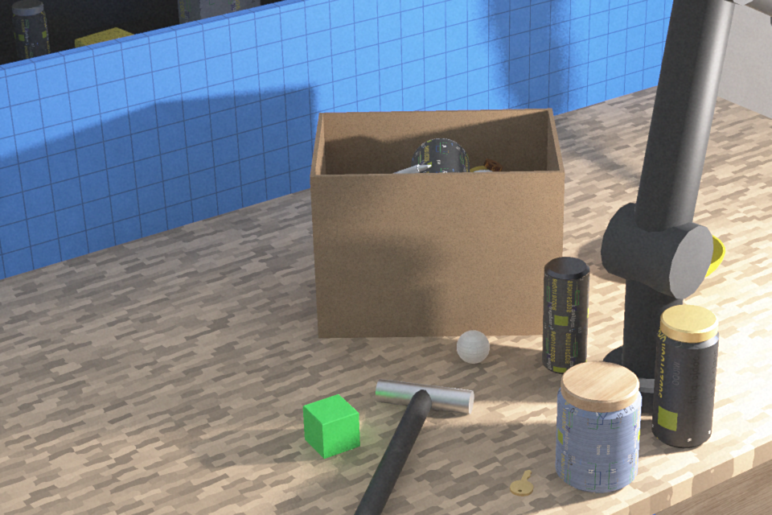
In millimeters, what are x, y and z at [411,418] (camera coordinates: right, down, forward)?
(28, 178, 1770)

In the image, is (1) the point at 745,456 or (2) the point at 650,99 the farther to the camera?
(2) the point at 650,99

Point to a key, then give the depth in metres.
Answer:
[522,485], 1.689 metres

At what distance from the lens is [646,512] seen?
1.682m

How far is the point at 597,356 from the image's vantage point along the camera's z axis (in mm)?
1925

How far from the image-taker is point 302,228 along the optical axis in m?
2.256

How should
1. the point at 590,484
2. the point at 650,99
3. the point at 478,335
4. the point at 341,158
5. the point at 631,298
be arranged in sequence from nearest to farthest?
the point at 590,484 → the point at 631,298 → the point at 478,335 → the point at 341,158 → the point at 650,99

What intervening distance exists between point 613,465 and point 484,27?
3.213 ft

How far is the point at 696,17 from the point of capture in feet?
5.453

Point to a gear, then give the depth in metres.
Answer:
[493,165], 2.031 metres

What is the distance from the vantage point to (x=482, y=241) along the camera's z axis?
1916 millimetres

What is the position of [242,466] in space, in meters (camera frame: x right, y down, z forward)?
(-0.157, 0.228, 1.740)

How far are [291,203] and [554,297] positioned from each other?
60.2 centimetres

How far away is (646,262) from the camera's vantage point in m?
1.733

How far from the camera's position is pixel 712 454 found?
5.699 ft

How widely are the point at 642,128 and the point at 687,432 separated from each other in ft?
2.983

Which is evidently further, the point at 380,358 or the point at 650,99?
the point at 650,99

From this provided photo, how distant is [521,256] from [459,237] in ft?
0.259

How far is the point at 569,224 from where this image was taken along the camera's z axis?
2.245 m
